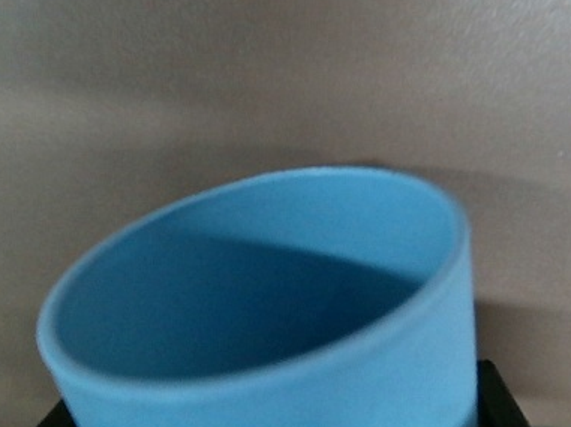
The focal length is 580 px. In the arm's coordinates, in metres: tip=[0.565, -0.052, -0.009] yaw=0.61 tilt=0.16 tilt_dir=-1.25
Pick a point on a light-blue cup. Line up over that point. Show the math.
Light-blue cup: at (260, 351)
Spot straight below the gripper: (293, 373)
Offset right in the picture ≈ -0.007 m
Offset up in the picture ≈ 0.017 m
Picture right, in the arm's axes = (cos(yaw), sin(yaw)) = (cos(0.61), sin(0.61)) = (0.820, 0.573)
Picture up, in the arm's axes = (-sin(yaw), cos(yaw)) = (-0.573, 0.820)
Move = offset right × picture right + offset up × picture up = -0.007 × (0.820, 0.573) + 0.017 × (-0.573, 0.820) = (-0.015, 0.010) m
New position = tip + move = (0.565, -0.052) + (-0.015, 0.010) = (0.550, -0.042) m
Distance to move = √((-0.015)² + 0.010²) = 0.018 m
Lined up before the move (within 0.02 m)? 0.018 < 0.02, so yes
